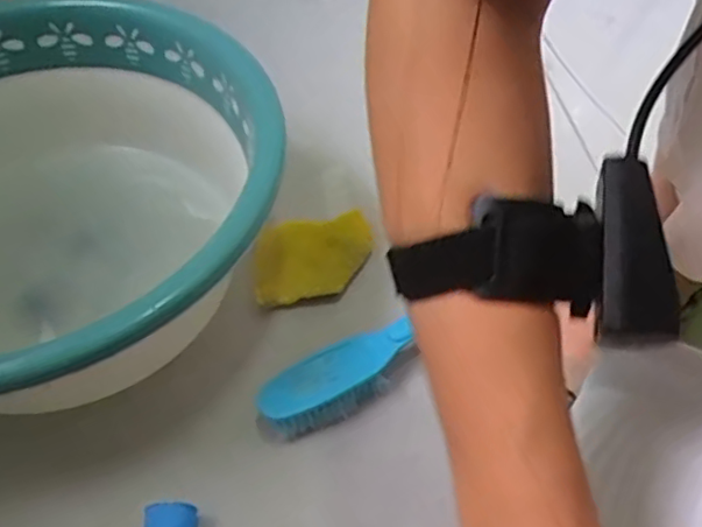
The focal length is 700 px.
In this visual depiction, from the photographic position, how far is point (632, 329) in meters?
0.252

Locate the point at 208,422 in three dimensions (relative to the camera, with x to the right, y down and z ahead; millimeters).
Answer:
(-100, 112, 488)

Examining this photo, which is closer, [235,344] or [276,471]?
[276,471]

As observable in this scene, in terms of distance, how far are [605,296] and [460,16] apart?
111 millimetres

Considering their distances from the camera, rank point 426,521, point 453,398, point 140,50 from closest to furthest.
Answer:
point 453,398 → point 426,521 → point 140,50

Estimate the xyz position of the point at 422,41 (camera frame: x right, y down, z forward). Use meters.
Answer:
(0.024, -0.074, 0.241)

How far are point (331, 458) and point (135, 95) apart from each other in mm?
370

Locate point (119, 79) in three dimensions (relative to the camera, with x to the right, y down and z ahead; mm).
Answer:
(-200, -157, 622)

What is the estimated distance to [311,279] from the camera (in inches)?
22.35

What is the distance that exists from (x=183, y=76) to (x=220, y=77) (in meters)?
0.050

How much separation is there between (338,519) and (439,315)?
0.261 metres

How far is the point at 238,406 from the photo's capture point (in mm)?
498

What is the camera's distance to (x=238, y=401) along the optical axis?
1.642 ft

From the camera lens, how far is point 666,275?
0.256 metres

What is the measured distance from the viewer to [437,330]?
0.806 feet

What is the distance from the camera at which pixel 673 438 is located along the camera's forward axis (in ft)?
1.091

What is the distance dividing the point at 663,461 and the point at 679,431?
0.72 inches

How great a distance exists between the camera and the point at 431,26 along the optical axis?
237 mm

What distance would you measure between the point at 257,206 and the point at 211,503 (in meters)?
0.198

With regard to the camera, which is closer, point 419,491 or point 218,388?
point 419,491

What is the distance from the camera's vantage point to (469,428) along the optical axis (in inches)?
9.39

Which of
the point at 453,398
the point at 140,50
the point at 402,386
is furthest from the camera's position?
the point at 140,50

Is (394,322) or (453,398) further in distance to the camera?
(394,322)
